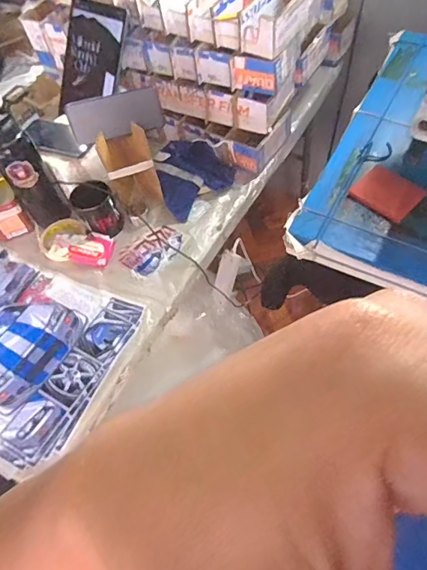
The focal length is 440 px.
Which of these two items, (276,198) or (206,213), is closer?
(206,213)

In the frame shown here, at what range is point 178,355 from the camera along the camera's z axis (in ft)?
3.783

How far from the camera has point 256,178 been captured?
1.007 metres

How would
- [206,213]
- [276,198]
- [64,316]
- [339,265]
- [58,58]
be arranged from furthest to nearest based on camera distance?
[276,198] → [58,58] → [206,213] → [64,316] → [339,265]

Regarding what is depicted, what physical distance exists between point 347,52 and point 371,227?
85.1 cm

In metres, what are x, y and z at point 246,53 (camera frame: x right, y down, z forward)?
(0.066, -0.464, 0.850)

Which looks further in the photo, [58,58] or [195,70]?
[58,58]

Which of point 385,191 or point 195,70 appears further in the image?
point 195,70

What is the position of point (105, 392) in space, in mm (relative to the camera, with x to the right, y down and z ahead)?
(-186, 184, 786)

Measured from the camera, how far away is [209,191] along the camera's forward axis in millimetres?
1002

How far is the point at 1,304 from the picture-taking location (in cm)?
92.3

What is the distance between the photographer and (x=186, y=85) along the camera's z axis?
97.1 centimetres

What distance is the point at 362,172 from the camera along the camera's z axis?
2.415ft

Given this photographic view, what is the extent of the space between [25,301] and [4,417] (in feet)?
0.765

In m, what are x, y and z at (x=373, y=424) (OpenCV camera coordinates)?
(0.025, 0.021, 0.067)

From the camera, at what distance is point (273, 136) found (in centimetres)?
98.6

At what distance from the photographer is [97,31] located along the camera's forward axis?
3.104 feet

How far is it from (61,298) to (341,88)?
3.353 feet

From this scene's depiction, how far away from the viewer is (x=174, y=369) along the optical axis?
3.719ft

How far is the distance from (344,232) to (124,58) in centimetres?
69.5

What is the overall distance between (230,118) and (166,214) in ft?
0.856

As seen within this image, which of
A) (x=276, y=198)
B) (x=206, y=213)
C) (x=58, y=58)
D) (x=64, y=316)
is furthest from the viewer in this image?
(x=276, y=198)

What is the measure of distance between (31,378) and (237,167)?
614 mm
